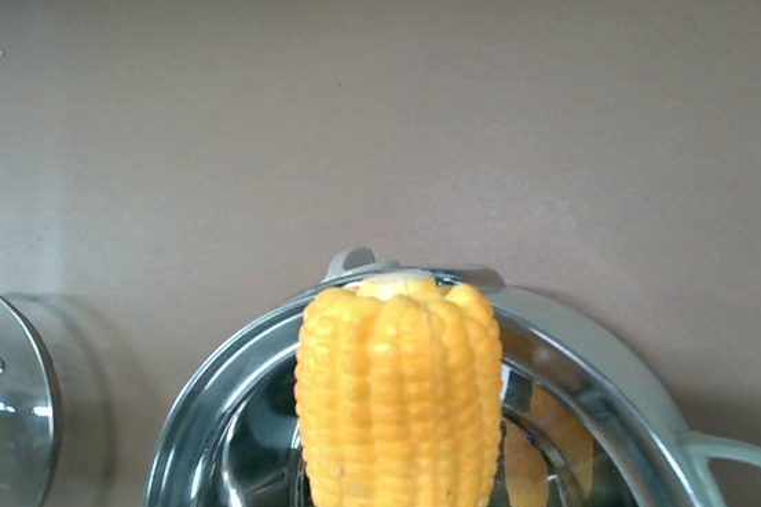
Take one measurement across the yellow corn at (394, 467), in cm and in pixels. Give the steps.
Real span ≈ 4.5 cm
Opposite edges: (306, 467), (497, 467)
Span in the image = 497 − 306 = 191 px
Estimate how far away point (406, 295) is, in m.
0.121
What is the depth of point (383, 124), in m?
0.340
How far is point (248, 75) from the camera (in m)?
0.374
